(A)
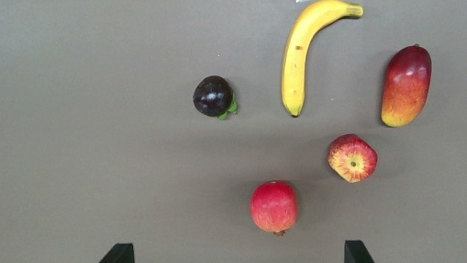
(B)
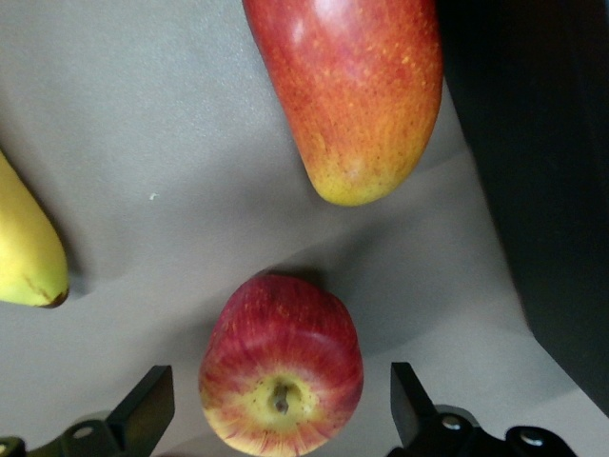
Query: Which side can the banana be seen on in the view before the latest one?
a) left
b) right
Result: b)
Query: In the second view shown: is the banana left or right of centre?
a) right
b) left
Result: b)
